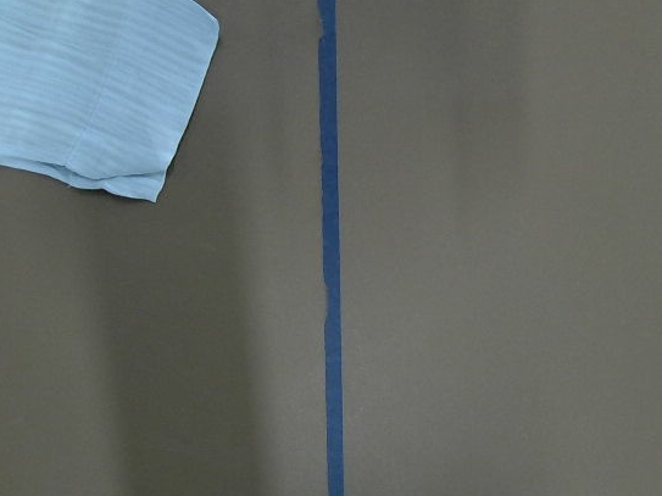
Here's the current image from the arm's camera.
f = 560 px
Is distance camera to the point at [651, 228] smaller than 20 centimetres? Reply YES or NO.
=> NO
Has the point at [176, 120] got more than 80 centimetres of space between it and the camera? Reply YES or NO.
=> NO
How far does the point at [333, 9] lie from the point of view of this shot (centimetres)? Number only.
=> 30.5
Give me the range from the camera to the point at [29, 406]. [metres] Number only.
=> 0.340
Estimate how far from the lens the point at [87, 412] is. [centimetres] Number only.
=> 33.9
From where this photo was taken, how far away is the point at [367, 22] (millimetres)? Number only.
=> 306
